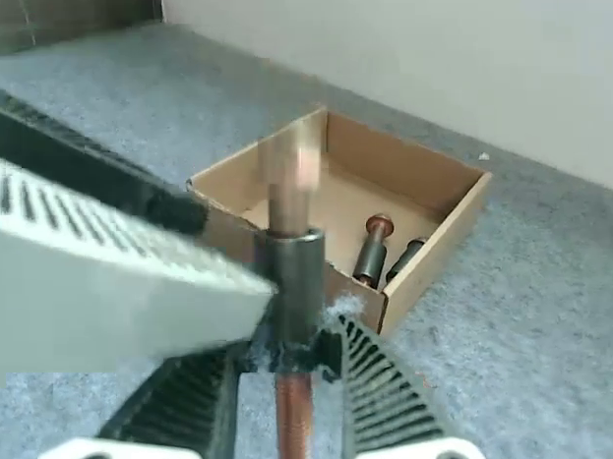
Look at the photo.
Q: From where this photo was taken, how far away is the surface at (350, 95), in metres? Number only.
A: 0.531
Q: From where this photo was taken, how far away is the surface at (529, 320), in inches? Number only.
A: 10.9
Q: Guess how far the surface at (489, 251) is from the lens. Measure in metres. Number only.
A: 0.327
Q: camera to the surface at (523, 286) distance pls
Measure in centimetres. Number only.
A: 30.1
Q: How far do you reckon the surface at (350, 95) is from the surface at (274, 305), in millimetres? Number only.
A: 470
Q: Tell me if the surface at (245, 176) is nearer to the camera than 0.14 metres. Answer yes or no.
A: No
